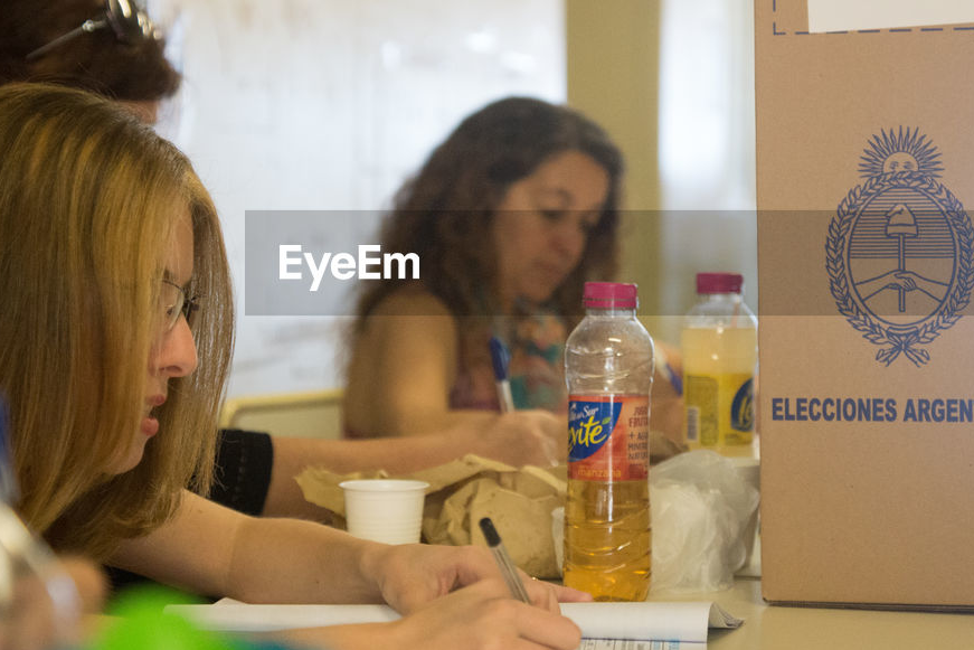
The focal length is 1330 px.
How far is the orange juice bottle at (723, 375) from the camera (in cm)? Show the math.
Opposite edges: (718, 272), (718, 452)
Actual span ≈ 21.4 cm
Span in the image = 452 − 272 = 180 px
Distance = focal length × actual span / span in the image = 1330 × 21.4 / 180 = 158.1 cm
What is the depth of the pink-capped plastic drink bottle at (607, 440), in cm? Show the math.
Opposite edges: (610, 281), (607, 600)
Actual span ≈ 25.1 cm
Span in the image = √((610 − 607)² + (600 − 281)²) = 319 px
Distance = focal length × actual span / span in the image = 1330 × 25.1 / 319 = 104.6 cm
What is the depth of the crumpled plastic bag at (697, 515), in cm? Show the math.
Opposite edges: (703, 449), (703, 598)
Actual span ≈ 12.5 cm
Span in the image = 598 − 449 = 149 px
Distance = focal length × actual span / span in the image = 1330 × 12.5 / 149 = 111.6 cm
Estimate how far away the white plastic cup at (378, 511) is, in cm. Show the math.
Opposite edges: (339, 485), (428, 485)
Actual span ≈ 7.8 cm
Span in the image = 428 − 339 = 89 px
Distance = focal length × actual span / span in the image = 1330 × 7.8 / 89 = 116.6 cm
